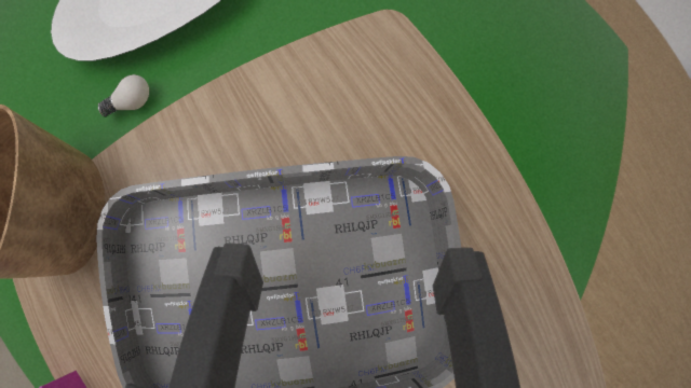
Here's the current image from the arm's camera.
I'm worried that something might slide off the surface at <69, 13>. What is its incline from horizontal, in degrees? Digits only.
24
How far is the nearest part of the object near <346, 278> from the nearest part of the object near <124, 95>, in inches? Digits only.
2.4
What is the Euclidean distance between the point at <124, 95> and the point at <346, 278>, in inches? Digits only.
7.0
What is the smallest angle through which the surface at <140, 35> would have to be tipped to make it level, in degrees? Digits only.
24
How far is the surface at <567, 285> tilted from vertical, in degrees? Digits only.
89
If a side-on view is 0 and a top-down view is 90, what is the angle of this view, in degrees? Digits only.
76
